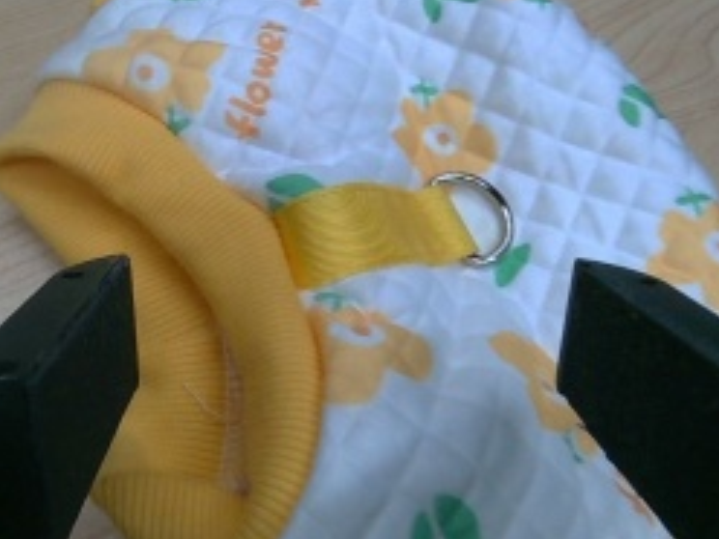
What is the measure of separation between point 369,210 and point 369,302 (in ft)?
0.073

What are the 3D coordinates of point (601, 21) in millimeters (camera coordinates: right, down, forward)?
(84, -87, 230)

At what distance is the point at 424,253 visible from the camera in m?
0.140

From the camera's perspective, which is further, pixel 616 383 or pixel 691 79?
pixel 691 79

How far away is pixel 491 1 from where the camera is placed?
0.166 metres

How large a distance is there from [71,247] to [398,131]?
0.273 feet

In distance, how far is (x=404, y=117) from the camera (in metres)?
0.161

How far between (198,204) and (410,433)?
0.210 feet

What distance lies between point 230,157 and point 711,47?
0.190m

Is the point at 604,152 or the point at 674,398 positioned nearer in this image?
the point at 674,398

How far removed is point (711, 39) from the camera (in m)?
0.239

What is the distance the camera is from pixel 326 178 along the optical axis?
0.440ft

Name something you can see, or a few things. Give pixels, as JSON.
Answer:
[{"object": "metal ring", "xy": [476, 218]}]

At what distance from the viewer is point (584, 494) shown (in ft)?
0.386

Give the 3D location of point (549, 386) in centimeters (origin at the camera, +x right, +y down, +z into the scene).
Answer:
(3.7, 2.3, 13.1)

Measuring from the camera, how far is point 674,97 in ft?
0.724

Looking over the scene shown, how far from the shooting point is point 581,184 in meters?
0.162
